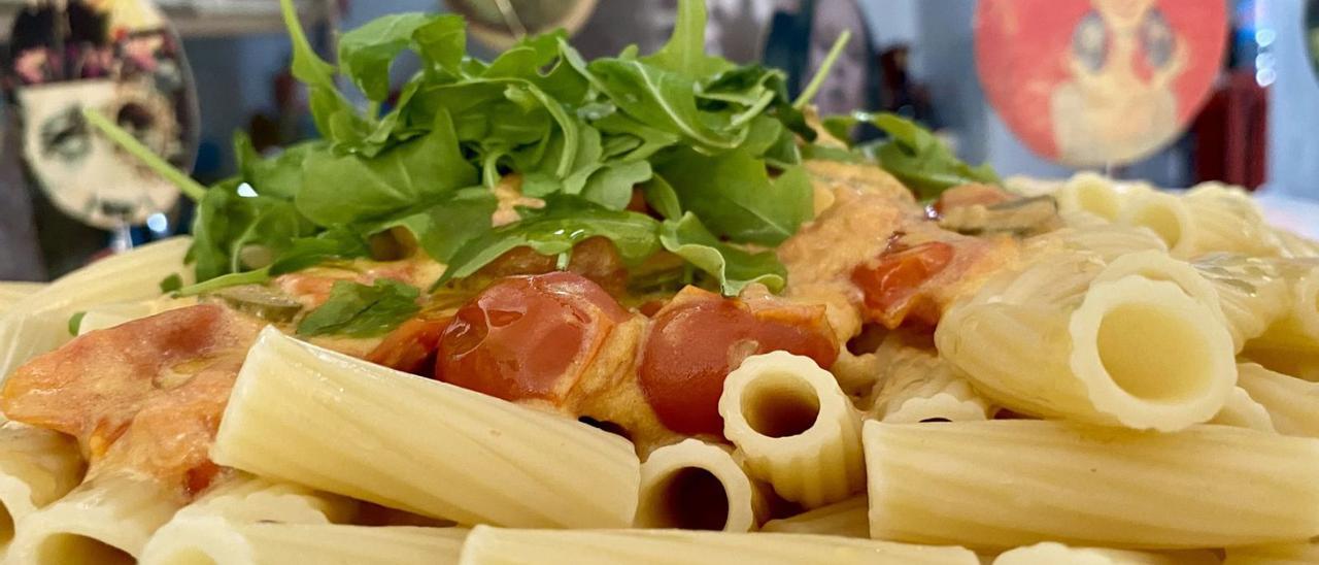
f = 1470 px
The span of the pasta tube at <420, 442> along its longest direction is 41 mm.
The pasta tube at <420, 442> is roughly 12 mm across.
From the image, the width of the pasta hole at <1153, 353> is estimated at 11 mm.
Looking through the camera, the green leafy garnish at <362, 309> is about 172 mm away.
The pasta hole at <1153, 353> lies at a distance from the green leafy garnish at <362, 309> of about 89 mm.
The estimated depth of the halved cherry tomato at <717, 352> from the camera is 162 mm.
